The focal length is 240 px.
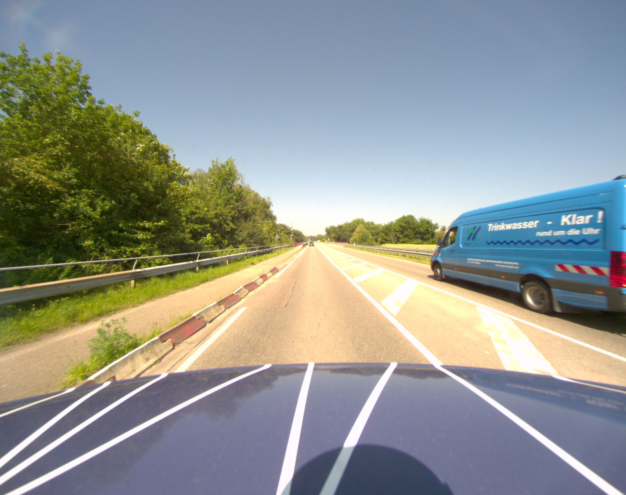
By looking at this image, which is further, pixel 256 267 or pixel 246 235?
pixel 246 235

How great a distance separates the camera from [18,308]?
17.2ft

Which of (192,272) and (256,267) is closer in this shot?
(192,272)

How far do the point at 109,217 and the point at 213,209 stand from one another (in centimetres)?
981

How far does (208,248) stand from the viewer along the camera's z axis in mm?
14499

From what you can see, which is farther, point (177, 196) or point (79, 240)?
point (177, 196)

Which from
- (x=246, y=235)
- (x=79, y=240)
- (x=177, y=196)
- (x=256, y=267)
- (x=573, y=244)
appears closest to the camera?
(x=573, y=244)

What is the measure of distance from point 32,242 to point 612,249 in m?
13.1

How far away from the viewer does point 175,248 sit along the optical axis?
12.2 metres

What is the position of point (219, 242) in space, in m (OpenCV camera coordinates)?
(-7.26, -0.39, 18.72)

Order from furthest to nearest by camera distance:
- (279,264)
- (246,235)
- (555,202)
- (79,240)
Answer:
(246,235), (279,264), (79,240), (555,202)

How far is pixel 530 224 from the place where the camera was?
544cm

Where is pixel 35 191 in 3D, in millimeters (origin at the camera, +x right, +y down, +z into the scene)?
(-9769, -1959, 8399)

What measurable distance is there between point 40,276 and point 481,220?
11403 mm

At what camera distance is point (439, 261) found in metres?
10.5

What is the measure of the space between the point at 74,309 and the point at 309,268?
36.7 ft

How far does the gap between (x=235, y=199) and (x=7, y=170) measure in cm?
1754

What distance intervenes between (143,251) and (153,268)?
0.82m

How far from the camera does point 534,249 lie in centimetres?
529

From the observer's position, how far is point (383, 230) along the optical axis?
74.5 meters

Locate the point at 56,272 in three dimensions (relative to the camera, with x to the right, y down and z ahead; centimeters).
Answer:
(-765, 75, 720)

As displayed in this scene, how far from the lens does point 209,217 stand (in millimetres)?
17797

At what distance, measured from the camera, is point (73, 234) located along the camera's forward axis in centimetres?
754
